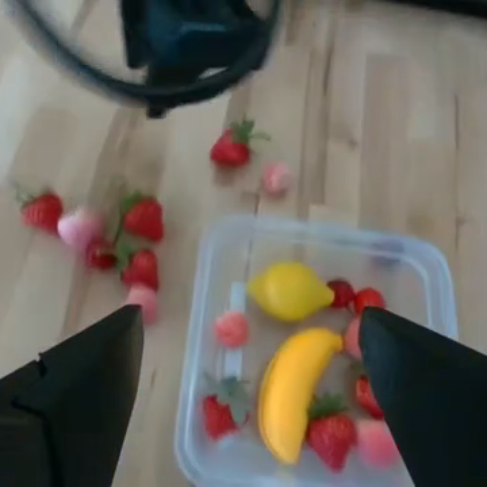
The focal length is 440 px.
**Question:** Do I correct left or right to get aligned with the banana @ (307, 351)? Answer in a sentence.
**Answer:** To center on the banana @ (307, 351), the arm must translate right.

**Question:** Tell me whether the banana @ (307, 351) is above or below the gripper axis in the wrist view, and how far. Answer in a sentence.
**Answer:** The gripper-frame vertical offset from the gripper line to the banana @ (307, 351) comes out to 11.5 centimetres down.

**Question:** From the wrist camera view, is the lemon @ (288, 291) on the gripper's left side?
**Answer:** nope

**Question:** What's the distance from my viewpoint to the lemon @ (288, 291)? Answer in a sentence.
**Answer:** The estimated depth of the lemon @ (288, 291) from the camera is 31.1 centimetres.

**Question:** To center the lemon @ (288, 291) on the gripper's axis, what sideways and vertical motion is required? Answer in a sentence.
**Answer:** Aligning the claw with the lemon @ (288, 291) in the gripper's own frame takes 4.3 centimetres right and 8.0 centimetres down.

